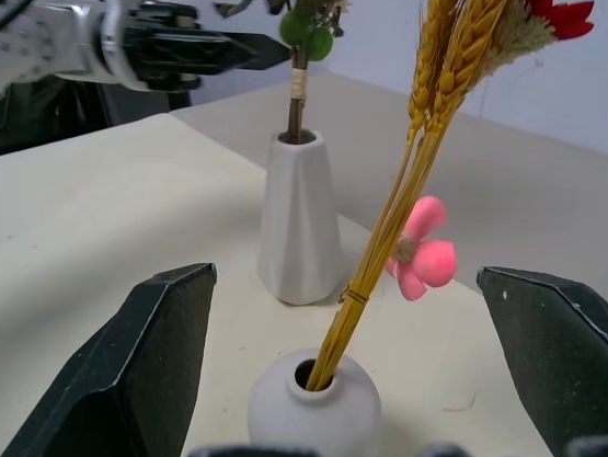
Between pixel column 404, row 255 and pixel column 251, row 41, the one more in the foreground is pixel column 404, row 255.
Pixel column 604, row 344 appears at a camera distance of 6.2 cm.
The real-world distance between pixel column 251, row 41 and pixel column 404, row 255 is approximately 19.2 cm.
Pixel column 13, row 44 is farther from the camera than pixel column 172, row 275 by 20.7 cm.
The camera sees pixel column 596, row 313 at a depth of 6.7 cm.
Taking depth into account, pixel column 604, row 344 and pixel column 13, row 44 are 36.4 cm apart.
